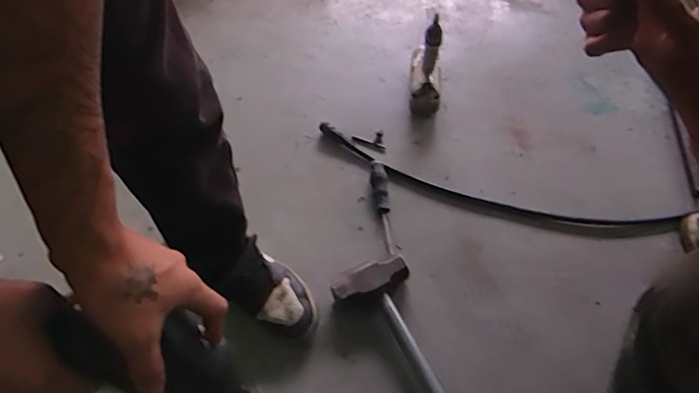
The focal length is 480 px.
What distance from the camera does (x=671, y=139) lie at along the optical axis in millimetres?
1002

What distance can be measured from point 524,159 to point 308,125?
0.457 m

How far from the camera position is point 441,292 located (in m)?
0.843

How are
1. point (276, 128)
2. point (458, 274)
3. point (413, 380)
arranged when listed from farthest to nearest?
point (276, 128) → point (458, 274) → point (413, 380)

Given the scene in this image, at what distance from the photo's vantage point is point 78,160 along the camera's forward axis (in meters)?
0.266

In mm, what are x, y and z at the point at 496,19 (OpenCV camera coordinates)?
(379, -456, 1245)

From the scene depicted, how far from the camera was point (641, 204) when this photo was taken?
2.997 feet

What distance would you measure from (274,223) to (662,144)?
0.813m

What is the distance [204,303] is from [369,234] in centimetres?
54.9

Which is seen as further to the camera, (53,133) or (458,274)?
(458,274)

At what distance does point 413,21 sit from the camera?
4.009ft

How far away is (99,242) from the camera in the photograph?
0.965 ft

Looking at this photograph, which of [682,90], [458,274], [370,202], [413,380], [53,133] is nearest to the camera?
[53,133]

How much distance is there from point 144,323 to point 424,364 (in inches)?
20.36

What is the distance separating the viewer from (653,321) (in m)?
0.407

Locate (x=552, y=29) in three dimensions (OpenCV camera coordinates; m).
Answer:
(0.499, -0.409, 1.188)

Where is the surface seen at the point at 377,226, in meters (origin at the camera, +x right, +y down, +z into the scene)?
(0.052, 0.056, 0.909)

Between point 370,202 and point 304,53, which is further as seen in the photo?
point 304,53

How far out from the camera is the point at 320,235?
89.4 cm

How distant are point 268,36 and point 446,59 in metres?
0.452

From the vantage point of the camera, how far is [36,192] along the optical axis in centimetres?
28.5

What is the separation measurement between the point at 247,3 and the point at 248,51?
19.0 cm
